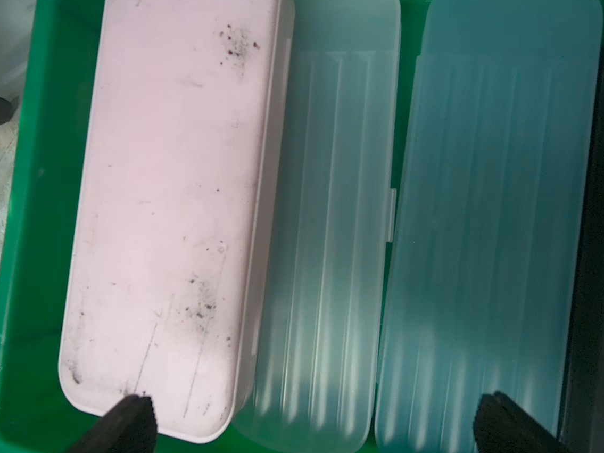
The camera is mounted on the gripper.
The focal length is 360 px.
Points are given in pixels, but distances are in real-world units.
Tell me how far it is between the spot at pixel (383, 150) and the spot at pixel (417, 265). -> roughly 52 mm
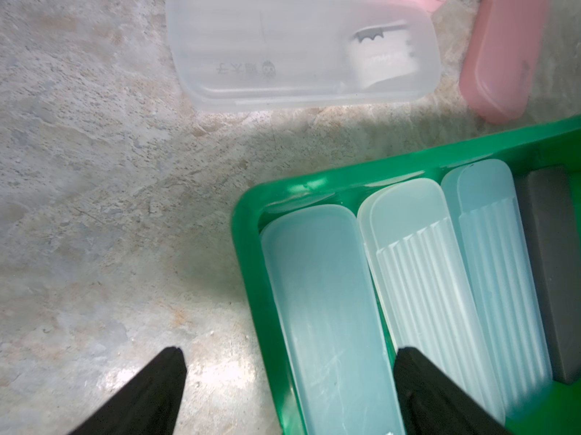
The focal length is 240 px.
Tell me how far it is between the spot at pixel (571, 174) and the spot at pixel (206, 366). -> roughly 374 mm
